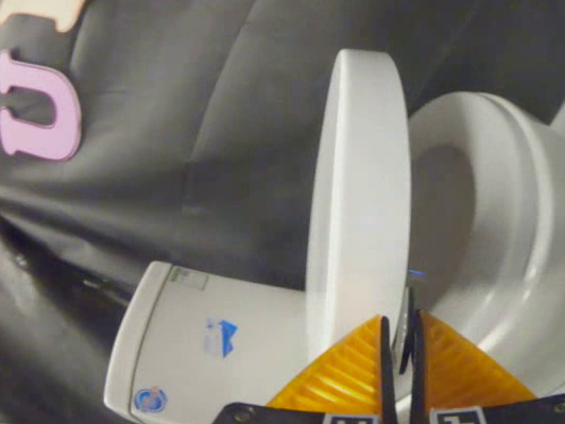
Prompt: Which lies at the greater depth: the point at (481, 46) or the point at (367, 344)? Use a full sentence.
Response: When the point at (481, 46) and the point at (367, 344) are compared by camera distance, the farther is the point at (481, 46).

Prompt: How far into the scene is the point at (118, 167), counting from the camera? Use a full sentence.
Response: From the viewpoint of this photo, the point at (118, 167) is 30.7 inches away.

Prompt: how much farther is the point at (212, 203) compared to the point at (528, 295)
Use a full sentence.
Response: Compared with the point at (528, 295), the point at (212, 203) is farther from the lens by 25.8 inches.

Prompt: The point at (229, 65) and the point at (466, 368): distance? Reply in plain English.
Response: Straight-line distance, the point at (229, 65) to the point at (466, 368): 25.1 inches.

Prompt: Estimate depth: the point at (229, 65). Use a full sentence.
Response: The depth at the point at (229, 65) is 23.2 inches.

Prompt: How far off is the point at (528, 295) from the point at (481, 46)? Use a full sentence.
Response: Measured point to point, the point at (481, 46) and the point at (528, 295) are 22.2 inches apart.

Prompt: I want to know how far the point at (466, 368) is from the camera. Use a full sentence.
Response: The point at (466, 368) sits 3.4 inches from the camera.

